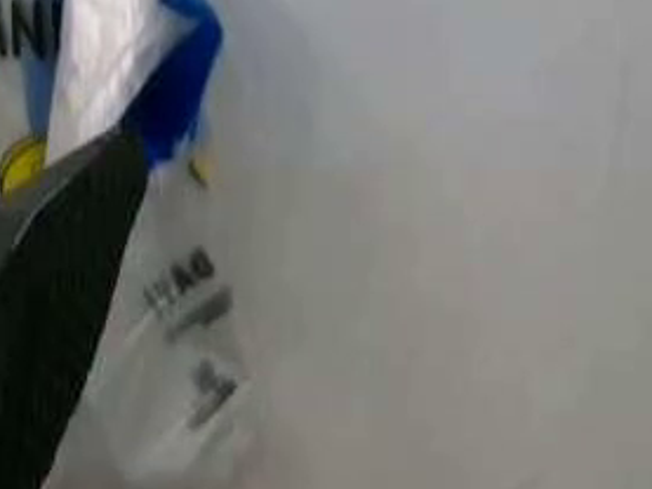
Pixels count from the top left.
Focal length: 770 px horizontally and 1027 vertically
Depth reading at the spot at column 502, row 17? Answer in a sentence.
The camera is 21.4 inches from the spot at column 502, row 17.
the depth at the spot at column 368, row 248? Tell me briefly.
Looks like 23.2 inches.
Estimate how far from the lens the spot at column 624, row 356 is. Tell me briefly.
Somewhere near 24.0 inches.
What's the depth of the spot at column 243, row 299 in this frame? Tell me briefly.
Depth: 23.6 inches.
